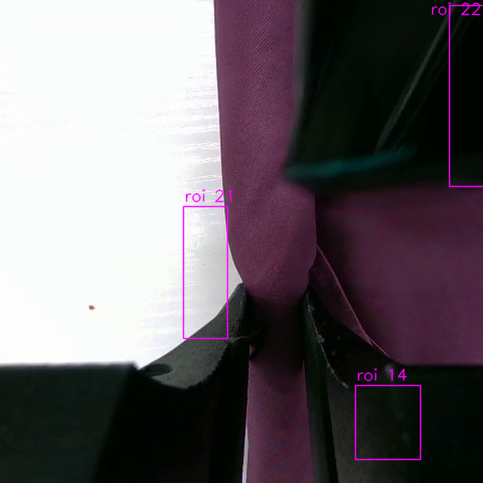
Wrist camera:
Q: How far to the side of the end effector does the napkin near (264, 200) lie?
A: 3 millimeters left
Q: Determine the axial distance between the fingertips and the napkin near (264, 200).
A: 13 millimeters
